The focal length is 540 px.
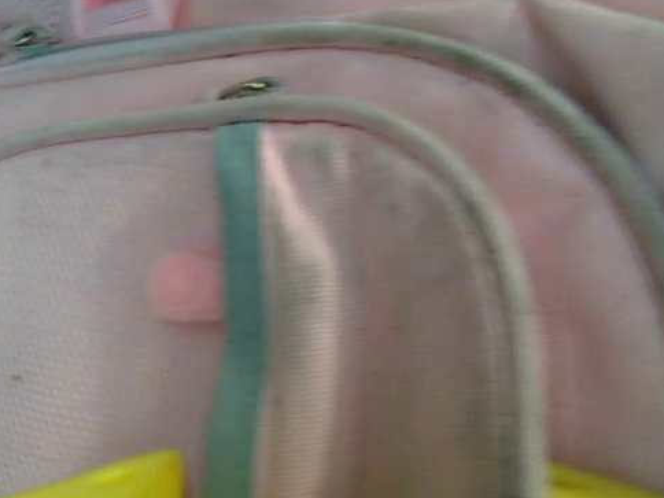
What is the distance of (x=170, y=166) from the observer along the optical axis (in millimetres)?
117

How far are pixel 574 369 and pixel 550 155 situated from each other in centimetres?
3.8

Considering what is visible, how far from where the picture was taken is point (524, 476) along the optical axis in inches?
2.93

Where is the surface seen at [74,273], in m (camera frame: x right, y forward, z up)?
(-0.056, 0.117, -0.005)

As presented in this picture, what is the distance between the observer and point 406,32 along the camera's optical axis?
11.6 centimetres

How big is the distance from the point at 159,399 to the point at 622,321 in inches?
3.36

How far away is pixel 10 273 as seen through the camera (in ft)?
0.40

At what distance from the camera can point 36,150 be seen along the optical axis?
125 mm

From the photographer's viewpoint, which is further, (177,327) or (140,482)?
(177,327)

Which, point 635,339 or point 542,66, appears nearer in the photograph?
point 635,339

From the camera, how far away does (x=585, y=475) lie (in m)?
0.08

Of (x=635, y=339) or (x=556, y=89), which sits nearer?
(x=635, y=339)

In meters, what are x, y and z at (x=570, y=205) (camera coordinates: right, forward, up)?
(0.042, 0.095, 0.008)

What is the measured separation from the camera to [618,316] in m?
0.09

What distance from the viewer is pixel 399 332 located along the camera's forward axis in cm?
9.1

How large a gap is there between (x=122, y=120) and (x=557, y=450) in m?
0.11

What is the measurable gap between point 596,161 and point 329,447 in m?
0.07

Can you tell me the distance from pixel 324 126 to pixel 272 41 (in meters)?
0.04

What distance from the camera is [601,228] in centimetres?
9.1

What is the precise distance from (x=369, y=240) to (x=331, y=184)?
12mm

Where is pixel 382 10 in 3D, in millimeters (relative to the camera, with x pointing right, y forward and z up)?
(11, 124, 53)
